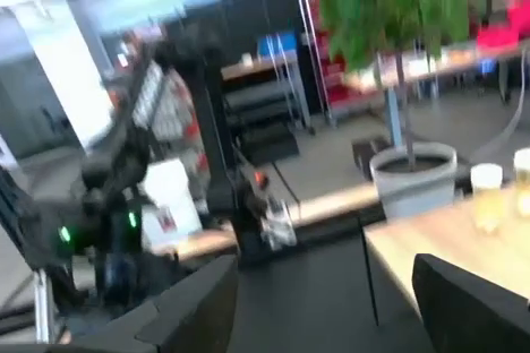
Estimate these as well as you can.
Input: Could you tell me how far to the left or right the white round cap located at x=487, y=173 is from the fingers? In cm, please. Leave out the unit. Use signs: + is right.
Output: +17.6
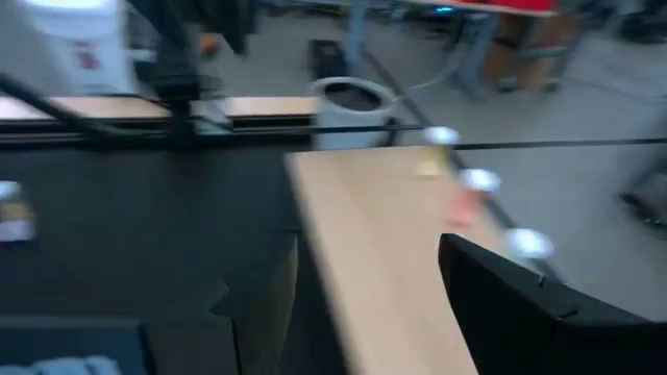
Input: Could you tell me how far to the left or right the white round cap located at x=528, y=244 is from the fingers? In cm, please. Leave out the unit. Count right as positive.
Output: +14.7
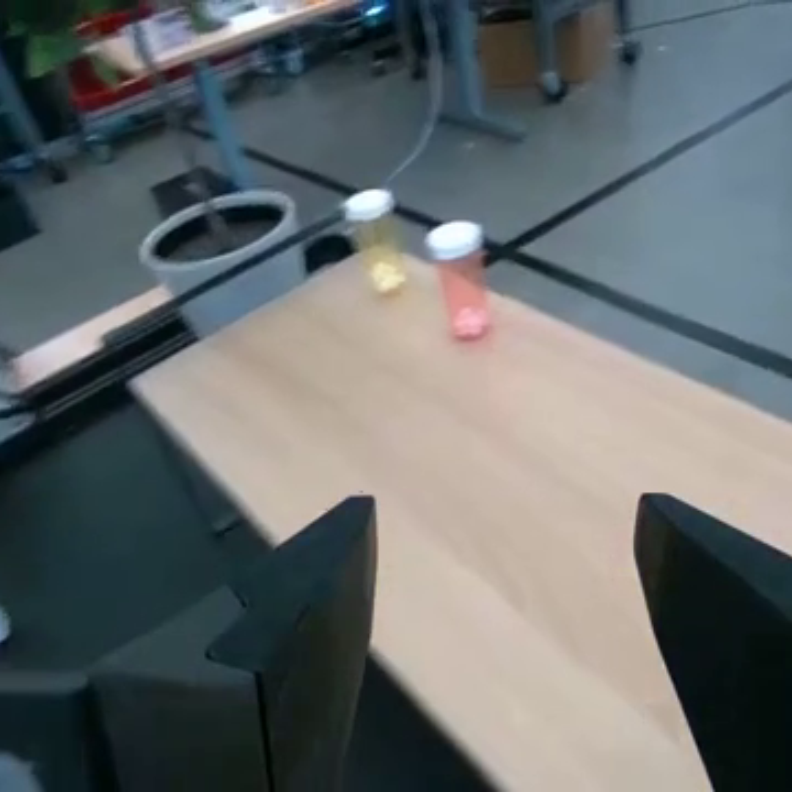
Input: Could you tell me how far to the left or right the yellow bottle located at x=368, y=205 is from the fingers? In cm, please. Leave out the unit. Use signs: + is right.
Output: -5.2
